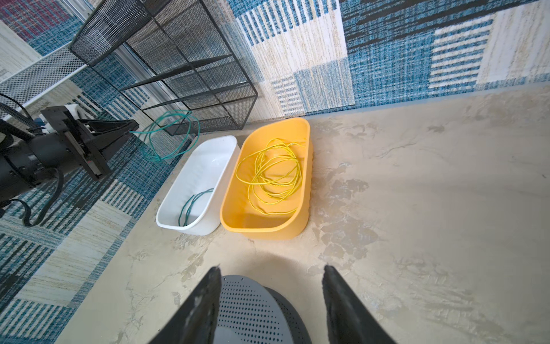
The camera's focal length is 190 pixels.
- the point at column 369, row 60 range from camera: 39.7 centimeters
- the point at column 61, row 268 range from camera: 51.9 centimeters
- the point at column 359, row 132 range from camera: 40.8 centimeters
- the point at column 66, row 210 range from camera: 52.6 centimeters
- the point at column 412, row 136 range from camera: 34.9 centimeters
